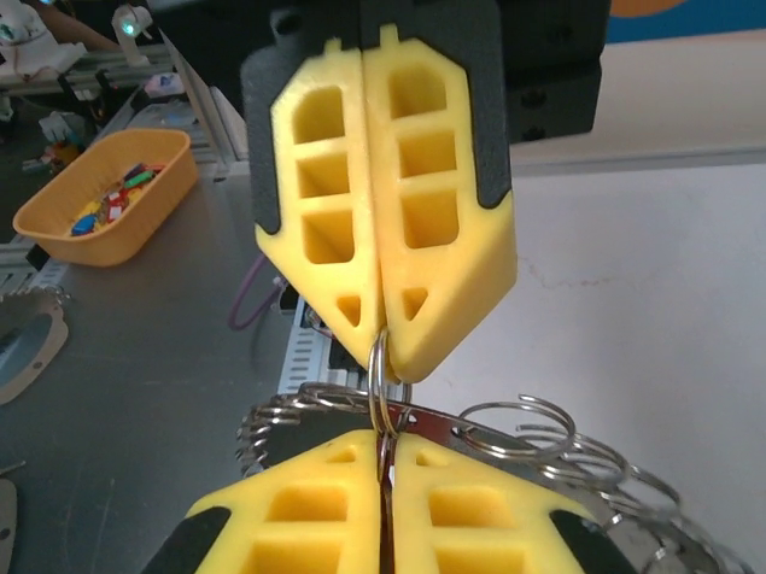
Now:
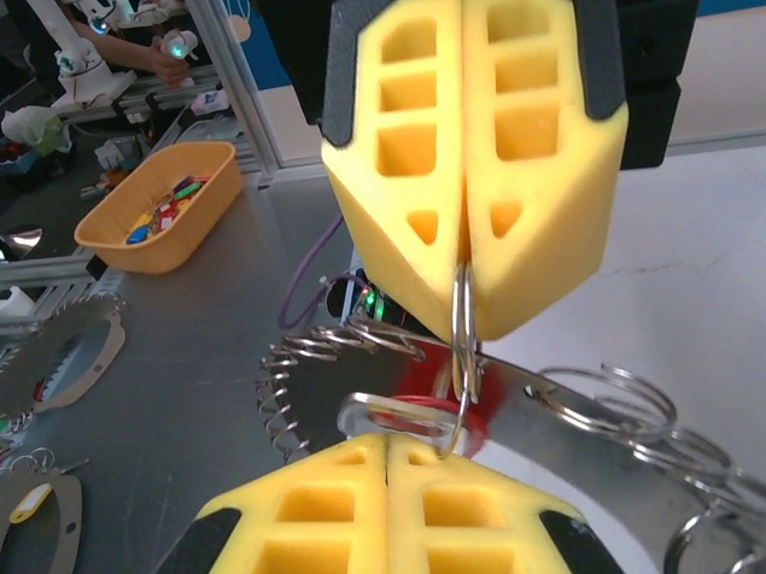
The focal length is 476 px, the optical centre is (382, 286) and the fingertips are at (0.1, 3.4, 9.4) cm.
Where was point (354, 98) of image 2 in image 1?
[276, 183]
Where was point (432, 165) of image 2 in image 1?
[352, 252]
